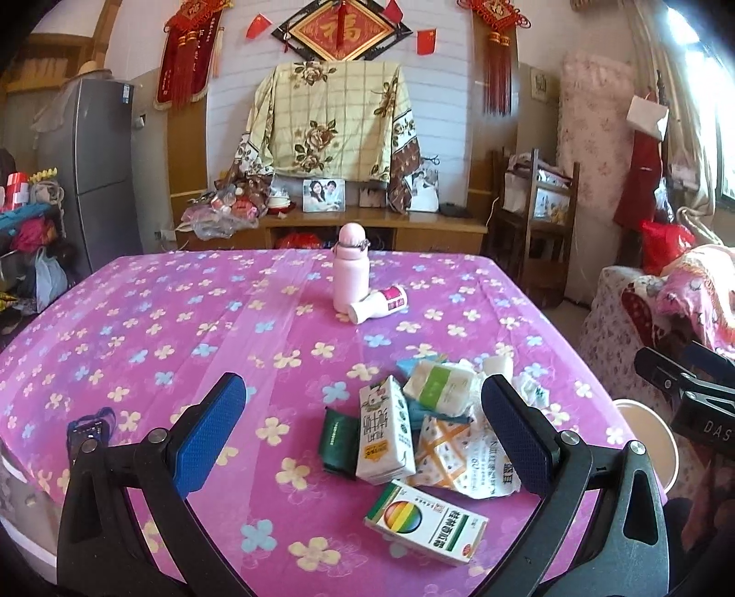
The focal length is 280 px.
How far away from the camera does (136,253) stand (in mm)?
1454

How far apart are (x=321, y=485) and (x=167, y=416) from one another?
22.9cm

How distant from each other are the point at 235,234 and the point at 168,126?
3.602 ft

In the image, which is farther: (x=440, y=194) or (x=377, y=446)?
(x=440, y=194)

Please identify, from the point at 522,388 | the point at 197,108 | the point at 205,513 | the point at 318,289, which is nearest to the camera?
the point at 205,513

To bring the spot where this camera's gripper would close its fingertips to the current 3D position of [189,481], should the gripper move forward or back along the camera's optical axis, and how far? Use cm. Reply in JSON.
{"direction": "back", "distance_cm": 7.3}

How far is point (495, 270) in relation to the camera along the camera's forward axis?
2.572 feet

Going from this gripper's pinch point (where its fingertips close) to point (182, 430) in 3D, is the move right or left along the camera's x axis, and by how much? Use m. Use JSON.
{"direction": "left", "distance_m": 0.055}

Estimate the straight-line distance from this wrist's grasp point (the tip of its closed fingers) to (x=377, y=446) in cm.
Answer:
15.6

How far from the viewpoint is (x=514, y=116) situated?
145.1 cm

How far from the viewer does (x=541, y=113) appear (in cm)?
142.0

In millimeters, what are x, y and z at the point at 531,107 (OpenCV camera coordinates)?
(1199, -1377, 1406)

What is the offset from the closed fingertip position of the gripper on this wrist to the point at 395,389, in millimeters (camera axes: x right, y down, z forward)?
(35, 65, 174)

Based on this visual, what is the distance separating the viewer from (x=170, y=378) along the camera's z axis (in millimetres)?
351

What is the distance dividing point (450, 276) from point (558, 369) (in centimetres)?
39.5

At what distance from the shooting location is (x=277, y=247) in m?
1.56

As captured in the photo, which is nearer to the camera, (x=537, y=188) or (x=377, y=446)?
(x=377, y=446)

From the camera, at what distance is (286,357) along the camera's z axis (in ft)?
1.39

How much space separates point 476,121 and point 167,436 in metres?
2.04

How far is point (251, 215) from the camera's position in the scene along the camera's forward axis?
1405 millimetres

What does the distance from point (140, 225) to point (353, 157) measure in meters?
1.76

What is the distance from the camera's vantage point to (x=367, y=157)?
149.6 centimetres

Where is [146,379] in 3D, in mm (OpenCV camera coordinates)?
(-348, 126, 341)

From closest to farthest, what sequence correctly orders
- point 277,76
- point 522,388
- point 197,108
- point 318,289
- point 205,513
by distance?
point 205,513 < point 522,388 < point 318,289 < point 277,76 < point 197,108

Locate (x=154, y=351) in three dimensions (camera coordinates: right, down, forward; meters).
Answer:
(-0.377, 0.092, 0.402)

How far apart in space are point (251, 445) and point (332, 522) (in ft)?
0.43

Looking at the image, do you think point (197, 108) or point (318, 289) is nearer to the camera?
point (318, 289)
